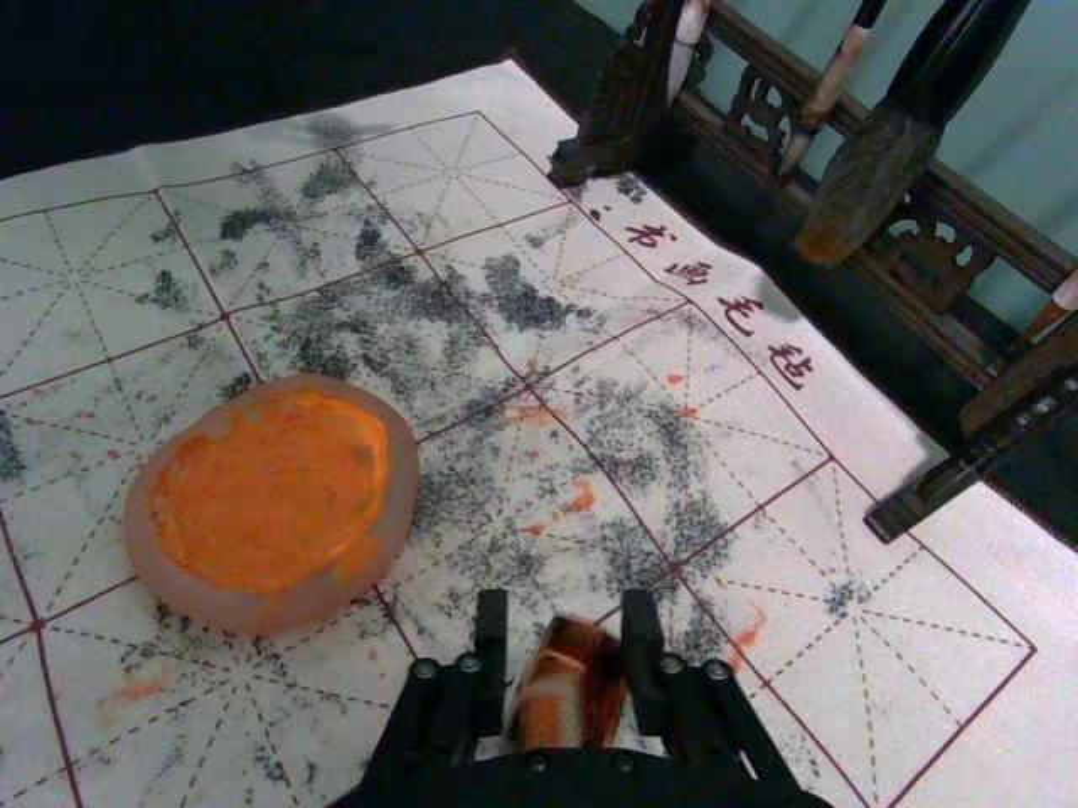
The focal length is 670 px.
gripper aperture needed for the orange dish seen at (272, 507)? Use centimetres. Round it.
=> 10
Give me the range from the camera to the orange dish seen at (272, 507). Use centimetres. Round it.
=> 23
